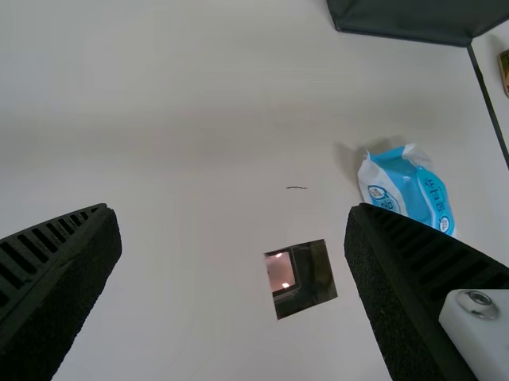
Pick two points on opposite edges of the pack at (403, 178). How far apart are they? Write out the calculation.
Real size ≈ 8.8 cm
Edge pixels: (362, 162), (447, 196)
Size in pixels = √((447 − 362)² + (196 − 162)²) = 92 px
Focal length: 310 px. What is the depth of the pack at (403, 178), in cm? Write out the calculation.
Depth = focal length × real size ÷ size in pixels = 310 × 8.8 ÷ 92 = 29.7 cm
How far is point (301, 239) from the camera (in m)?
0.304
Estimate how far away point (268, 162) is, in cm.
30.8
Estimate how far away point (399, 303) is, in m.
0.073
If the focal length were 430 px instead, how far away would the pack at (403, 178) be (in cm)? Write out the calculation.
Depth = focal length × real size ÷ size in pixels = 430 × 8.8 ÷ 92 = 41.1 cm
